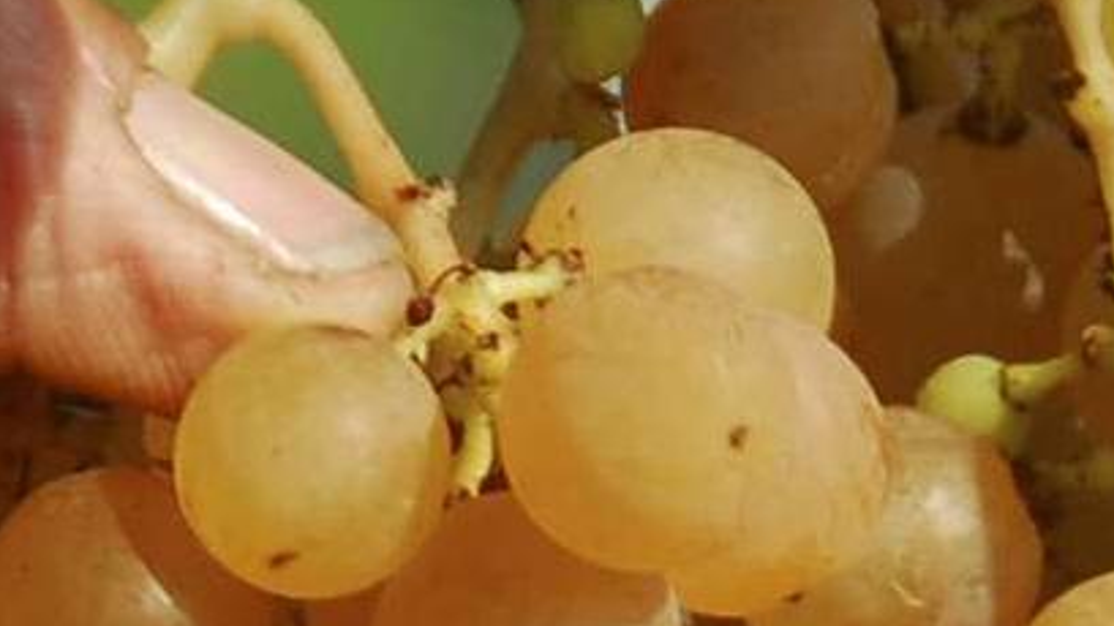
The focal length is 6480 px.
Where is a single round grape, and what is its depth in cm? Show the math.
Pixel: (690, 436)
Edge pixels: (516, 355), (870, 521)
Size in the image = sqrt((870 - 516)^2 + (521 - 355)^2) = 391 px
Real size ≈ 1.7 cm
Distance = focal length * real size / size in the image = 6480 * 1.7 / 391 = 28.2 cm
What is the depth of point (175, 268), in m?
0.288
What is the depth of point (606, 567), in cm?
27.8
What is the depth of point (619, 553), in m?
0.275
